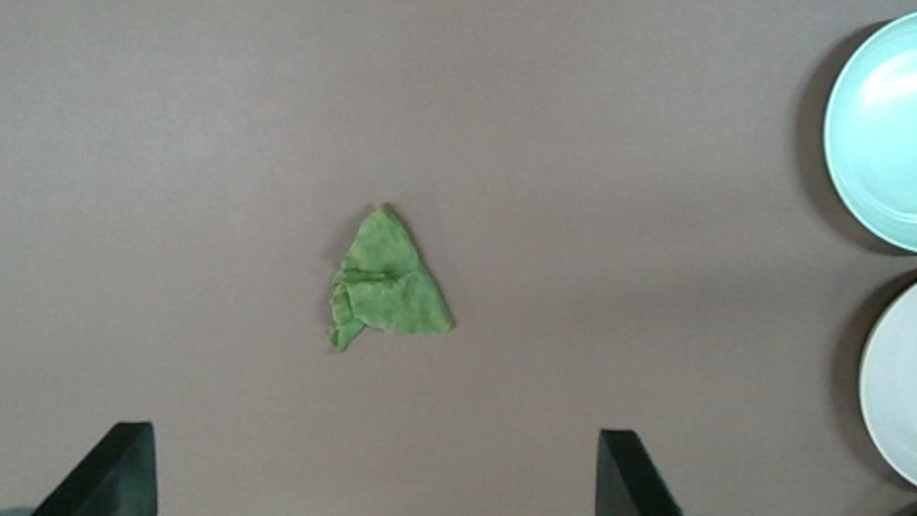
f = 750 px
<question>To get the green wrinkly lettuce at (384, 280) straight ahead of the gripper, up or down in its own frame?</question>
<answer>Down.</answer>
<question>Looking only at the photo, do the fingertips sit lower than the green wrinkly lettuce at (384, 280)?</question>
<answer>Yes.</answer>
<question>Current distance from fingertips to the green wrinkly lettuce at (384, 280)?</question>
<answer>Roughly 0.445 m.</answer>
